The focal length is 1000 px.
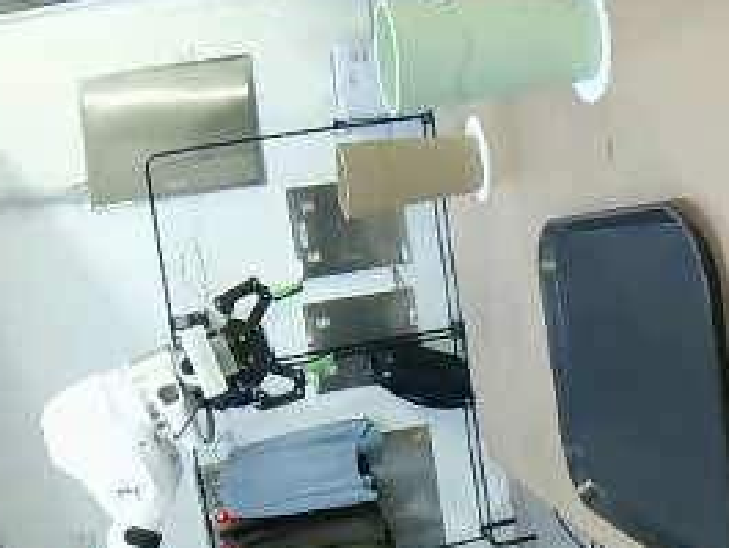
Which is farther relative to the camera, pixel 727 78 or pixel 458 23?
pixel 458 23

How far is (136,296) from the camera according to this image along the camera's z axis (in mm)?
4531

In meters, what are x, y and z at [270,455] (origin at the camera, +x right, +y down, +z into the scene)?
(-0.431, 0.812, 4.444)

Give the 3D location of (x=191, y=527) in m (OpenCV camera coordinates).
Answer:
(-0.828, 1.162, 4.512)

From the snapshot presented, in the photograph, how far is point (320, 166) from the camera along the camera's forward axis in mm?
4591

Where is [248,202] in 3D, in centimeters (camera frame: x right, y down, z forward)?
(-53.2, -33.2, 455.6)

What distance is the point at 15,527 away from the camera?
4488mm

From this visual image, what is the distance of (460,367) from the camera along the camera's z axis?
4.545 m

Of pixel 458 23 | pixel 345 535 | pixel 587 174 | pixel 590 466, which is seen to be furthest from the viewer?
pixel 345 535

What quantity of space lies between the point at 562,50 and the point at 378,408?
13.248ft

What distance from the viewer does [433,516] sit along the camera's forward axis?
15.313 feet

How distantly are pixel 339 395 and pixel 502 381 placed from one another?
3498 mm

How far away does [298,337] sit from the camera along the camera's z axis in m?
4.561

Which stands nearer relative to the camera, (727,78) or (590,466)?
(727,78)

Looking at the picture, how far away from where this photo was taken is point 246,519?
432.1 cm

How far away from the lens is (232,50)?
4.593 meters

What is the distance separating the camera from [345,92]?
462.0 cm

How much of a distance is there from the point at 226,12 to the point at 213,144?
2.096ft

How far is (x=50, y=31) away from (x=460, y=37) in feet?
14.039

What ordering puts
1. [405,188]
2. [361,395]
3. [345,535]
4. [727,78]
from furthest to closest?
[361,395] > [345,535] > [405,188] > [727,78]

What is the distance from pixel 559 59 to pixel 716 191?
188 millimetres

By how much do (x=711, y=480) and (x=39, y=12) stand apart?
452.1cm

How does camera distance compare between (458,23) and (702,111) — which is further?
(458,23)
